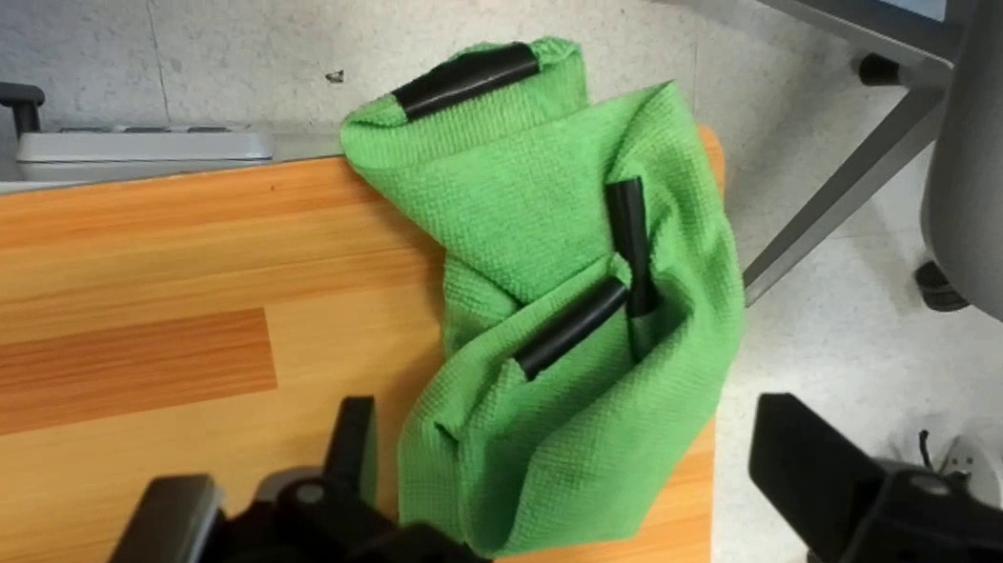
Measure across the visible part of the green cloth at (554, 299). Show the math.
Physical span ≈ 16.3 cm
Endpoints: (520, 81), (592, 540)
Apparent span = √((592 - 520)² + (540 - 81)²) = 465 px
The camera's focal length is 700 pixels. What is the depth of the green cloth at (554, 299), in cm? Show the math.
Depth = focal length · physical span / apparent span = 700 · 16.3 / 465 = 24.5 cm
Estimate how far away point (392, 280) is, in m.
0.258
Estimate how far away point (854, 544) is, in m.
0.095
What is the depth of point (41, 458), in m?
0.251
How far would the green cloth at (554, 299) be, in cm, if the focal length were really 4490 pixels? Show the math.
Depth = focal length · physical span / apparent span = 4490 · 16.3 / 465 = 157.4 cm
